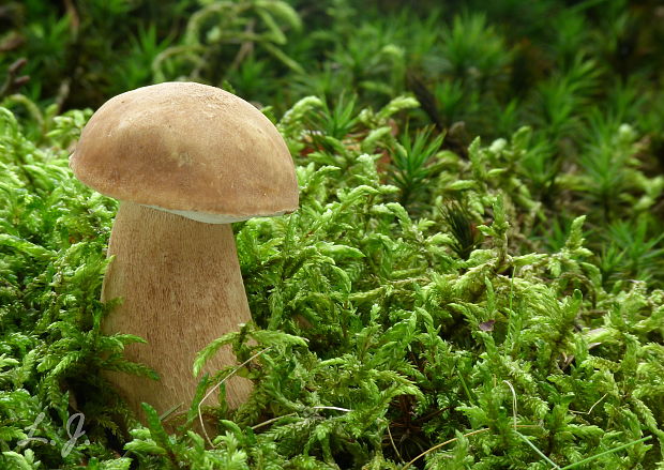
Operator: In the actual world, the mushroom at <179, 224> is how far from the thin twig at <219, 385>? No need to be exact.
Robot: 57 mm
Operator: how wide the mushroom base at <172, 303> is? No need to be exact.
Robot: 47 mm
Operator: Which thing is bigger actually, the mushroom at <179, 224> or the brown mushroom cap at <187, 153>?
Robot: The mushroom
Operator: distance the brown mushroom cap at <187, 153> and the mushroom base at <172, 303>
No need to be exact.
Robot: 60 mm
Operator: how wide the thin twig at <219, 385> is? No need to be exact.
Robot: 1 mm
